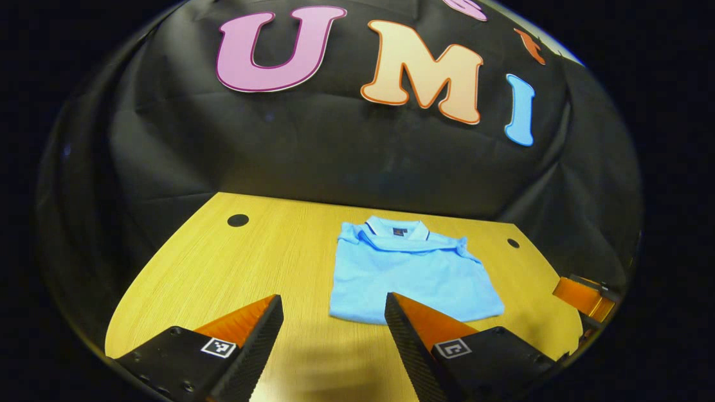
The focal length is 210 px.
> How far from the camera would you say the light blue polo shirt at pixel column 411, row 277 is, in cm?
34.0 cm.
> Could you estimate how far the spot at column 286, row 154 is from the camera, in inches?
18.2 in.
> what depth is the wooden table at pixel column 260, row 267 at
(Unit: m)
0.299 m.
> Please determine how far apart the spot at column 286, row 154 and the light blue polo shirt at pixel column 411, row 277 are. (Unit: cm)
40.9 cm.
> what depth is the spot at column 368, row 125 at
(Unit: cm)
45.2 cm.
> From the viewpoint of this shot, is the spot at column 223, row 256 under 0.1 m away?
No.
